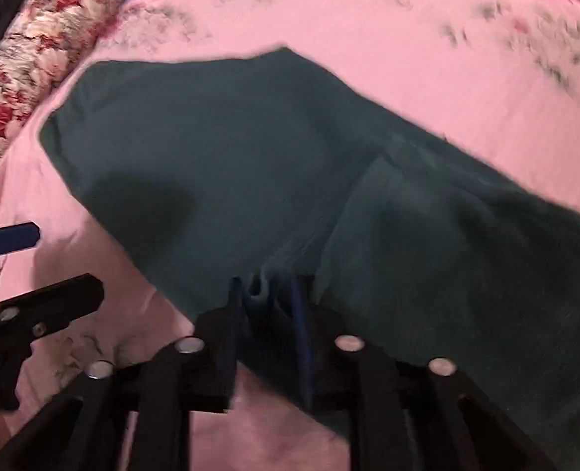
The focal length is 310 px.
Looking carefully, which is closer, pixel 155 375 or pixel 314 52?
pixel 155 375

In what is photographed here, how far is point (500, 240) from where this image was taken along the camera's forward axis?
0.119 metres

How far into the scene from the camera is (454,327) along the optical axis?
112mm

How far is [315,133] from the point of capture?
0.171 m

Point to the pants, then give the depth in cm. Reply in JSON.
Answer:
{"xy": [275, 159], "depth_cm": 17.0}

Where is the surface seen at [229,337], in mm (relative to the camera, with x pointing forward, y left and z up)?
(84, 17, -30)

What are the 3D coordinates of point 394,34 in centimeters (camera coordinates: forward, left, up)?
(21.8, -9.8, 17.7)

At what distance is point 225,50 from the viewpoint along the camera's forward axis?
257 millimetres

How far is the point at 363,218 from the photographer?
0.466 feet

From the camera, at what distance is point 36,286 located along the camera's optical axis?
175mm

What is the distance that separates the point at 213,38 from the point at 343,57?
0.159 m

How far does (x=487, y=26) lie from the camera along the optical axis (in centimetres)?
20.3

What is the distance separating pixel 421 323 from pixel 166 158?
17.9 cm

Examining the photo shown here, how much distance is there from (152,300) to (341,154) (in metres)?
0.130

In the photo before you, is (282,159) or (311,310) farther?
(282,159)

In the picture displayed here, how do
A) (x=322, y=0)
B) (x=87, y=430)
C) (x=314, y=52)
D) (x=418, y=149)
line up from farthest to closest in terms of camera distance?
(x=322, y=0)
(x=314, y=52)
(x=418, y=149)
(x=87, y=430)

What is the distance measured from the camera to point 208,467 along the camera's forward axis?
4.09 inches

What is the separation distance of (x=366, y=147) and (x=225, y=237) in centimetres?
9.0
